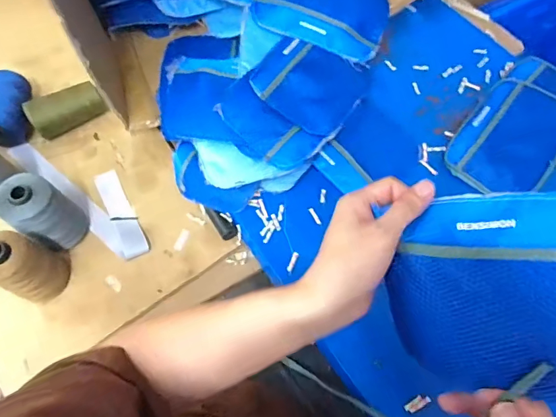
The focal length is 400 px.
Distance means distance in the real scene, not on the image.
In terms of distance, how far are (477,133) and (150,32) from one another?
21.55 inches

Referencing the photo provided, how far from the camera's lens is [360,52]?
611 mm

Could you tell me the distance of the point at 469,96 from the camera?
0.655 meters

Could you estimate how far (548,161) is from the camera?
0.591 meters

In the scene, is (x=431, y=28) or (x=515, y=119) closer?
(x=515, y=119)

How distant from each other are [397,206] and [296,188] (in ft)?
0.922

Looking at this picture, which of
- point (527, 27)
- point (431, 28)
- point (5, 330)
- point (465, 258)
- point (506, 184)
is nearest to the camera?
point (465, 258)

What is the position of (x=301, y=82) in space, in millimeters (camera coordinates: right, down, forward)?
(32, -176, 565)

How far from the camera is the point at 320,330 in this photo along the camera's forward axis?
320 millimetres

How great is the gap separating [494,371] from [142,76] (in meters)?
0.617

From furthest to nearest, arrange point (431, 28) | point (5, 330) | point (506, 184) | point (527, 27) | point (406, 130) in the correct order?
point (527, 27) > point (431, 28) > point (406, 130) > point (506, 184) > point (5, 330)

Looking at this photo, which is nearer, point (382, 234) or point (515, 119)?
point (382, 234)

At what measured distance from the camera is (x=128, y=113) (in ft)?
2.035

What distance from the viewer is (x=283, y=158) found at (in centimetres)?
55.6

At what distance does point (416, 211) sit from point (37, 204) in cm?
42.7

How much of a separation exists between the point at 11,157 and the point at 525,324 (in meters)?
0.683

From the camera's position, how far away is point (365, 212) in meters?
0.326

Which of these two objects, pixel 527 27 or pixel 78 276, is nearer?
pixel 78 276

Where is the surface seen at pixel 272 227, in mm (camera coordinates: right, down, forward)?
(-7, 27, 558)

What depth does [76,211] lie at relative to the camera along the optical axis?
54.6cm

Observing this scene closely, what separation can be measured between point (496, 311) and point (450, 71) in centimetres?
52.4

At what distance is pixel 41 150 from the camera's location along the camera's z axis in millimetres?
632

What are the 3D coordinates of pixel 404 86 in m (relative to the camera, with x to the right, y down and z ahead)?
(0.212, -0.205, 0.675)
